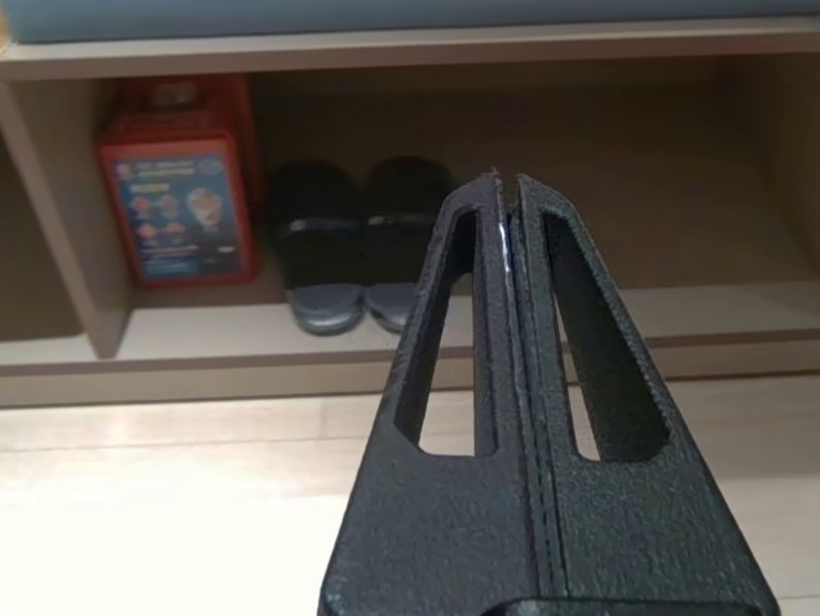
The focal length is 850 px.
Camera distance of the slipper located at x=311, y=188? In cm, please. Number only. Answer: 102.7
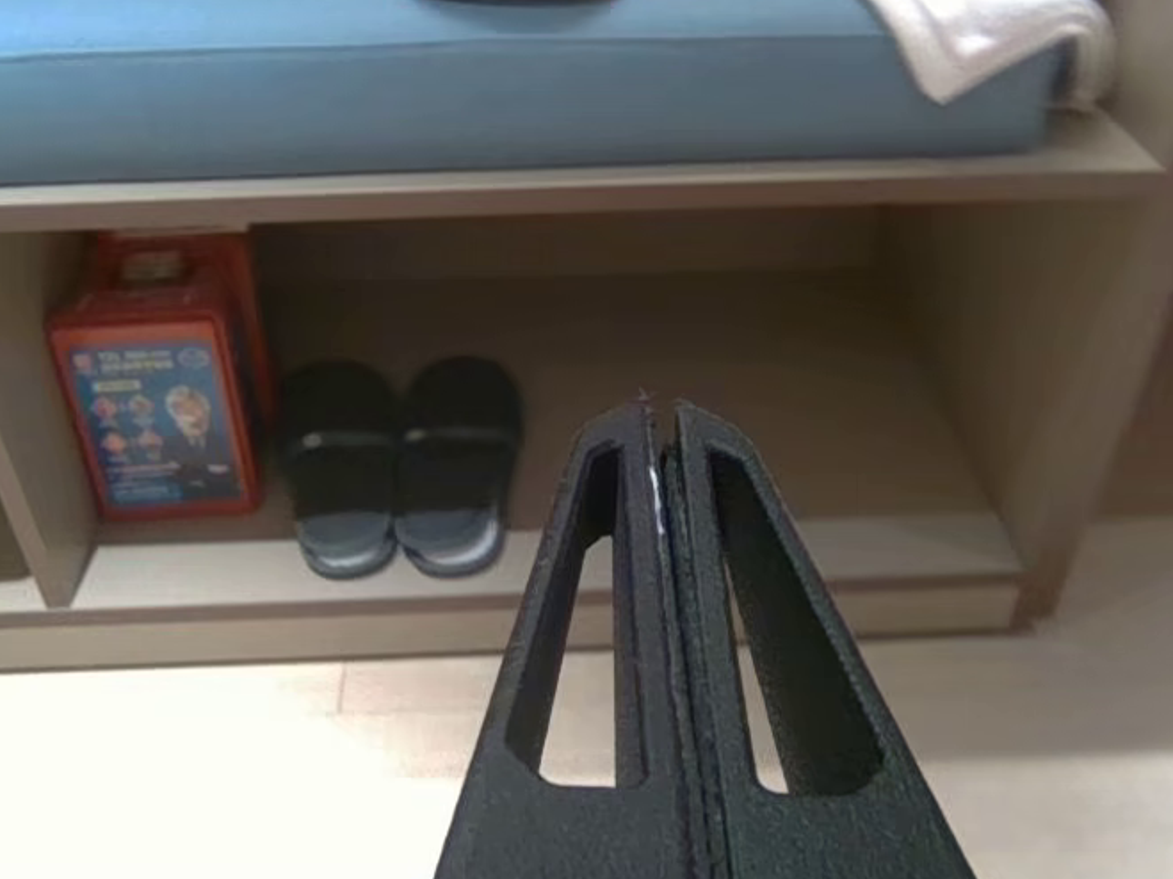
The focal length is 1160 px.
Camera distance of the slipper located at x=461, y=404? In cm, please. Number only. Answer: 107.7
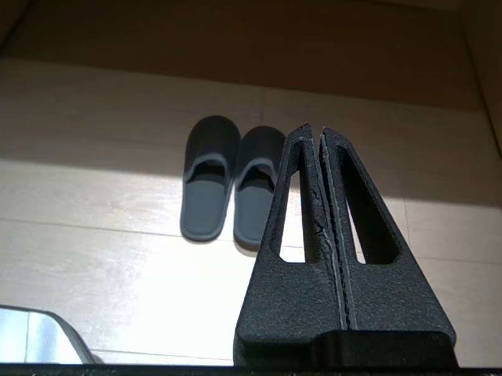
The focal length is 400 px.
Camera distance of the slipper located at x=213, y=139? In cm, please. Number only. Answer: 78.3
